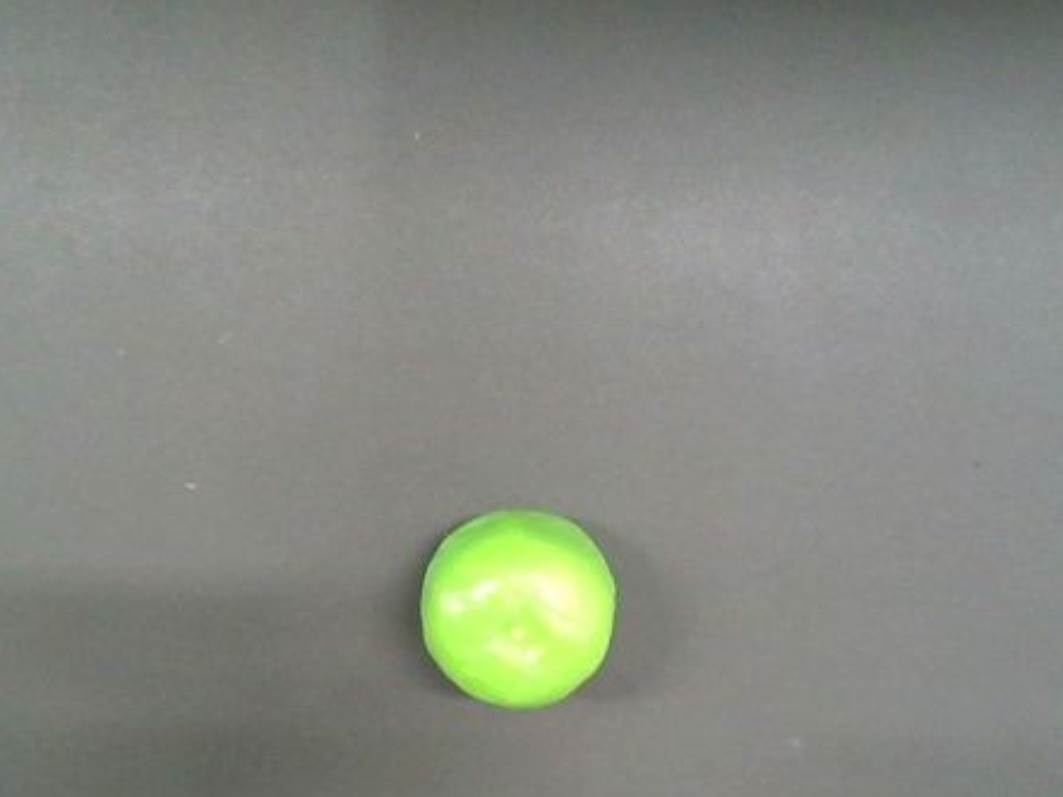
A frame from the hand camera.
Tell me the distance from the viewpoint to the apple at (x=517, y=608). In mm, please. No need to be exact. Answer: approx. 343 mm
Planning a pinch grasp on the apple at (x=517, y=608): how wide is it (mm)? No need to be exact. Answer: approx. 74 mm
